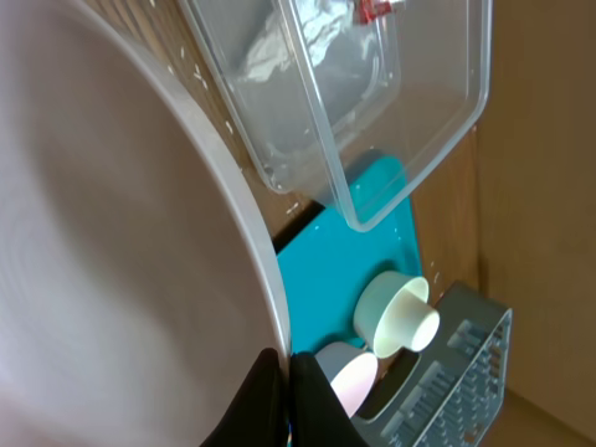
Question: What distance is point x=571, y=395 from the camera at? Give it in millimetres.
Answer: 908 mm.

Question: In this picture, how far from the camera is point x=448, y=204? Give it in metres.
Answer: 0.623 m.

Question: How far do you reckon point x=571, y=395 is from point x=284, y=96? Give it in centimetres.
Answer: 98.2 cm.

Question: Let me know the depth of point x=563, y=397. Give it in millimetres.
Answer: 947 mm.

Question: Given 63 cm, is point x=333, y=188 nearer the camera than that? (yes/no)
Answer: Yes.

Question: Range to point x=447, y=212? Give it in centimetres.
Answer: 63.1 cm.

